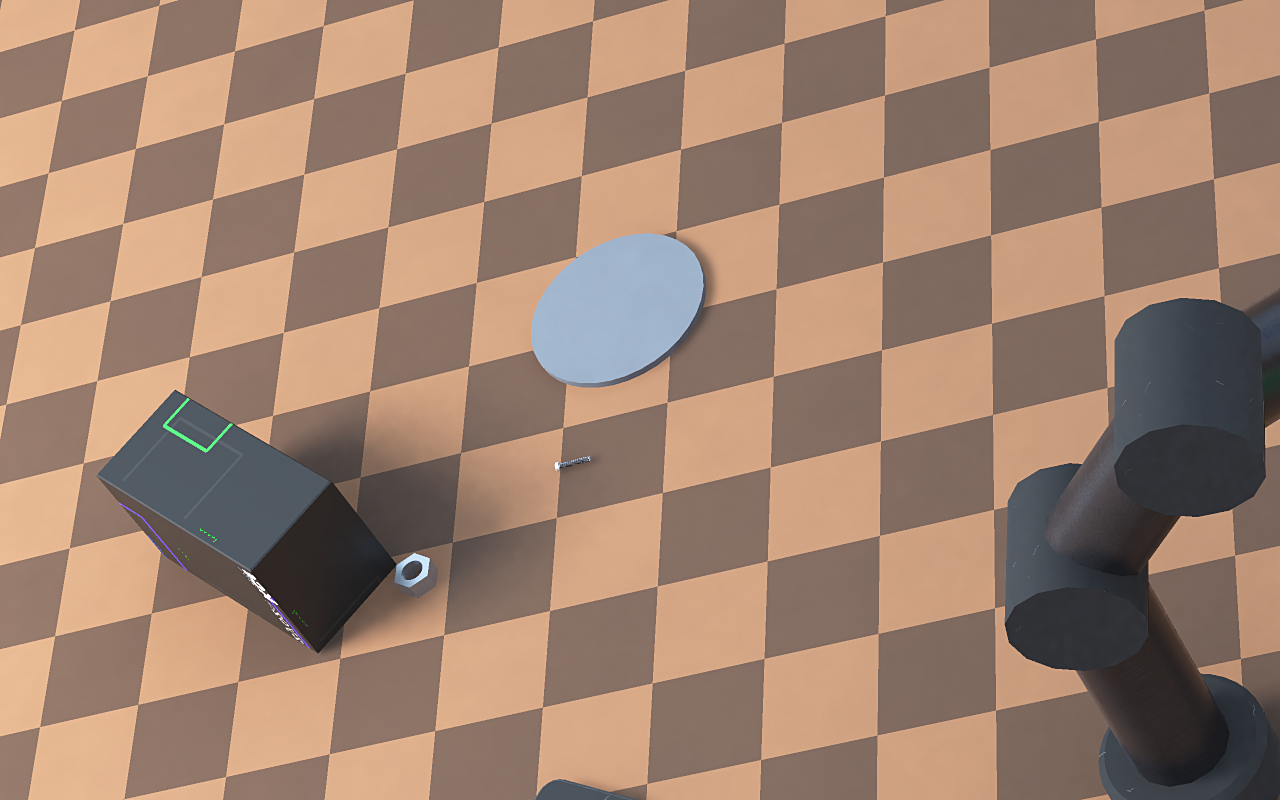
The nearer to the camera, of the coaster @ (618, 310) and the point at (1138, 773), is the point at (1138, 773).
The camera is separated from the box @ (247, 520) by 7 feet.
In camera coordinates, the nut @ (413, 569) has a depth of 7 feet.
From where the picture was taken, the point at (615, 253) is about 7 feet away.
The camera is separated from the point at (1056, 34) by 7 feet.
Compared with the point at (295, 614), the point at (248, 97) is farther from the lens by 1 foot.
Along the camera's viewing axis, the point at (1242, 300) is 7 feet out.
